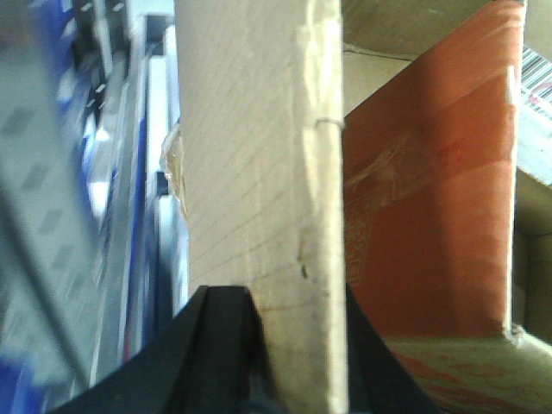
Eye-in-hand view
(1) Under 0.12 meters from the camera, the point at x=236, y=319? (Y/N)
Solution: Y.
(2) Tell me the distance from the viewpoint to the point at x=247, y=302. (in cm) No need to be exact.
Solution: 10 centimeters.
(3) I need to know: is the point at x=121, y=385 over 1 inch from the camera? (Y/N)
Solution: Y.
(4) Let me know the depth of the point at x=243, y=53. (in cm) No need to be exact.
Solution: 11 centimeters.
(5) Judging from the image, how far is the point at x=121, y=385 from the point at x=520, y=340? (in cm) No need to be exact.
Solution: 12 centimeters.
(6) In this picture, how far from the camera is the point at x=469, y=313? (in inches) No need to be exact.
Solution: 6 inches.
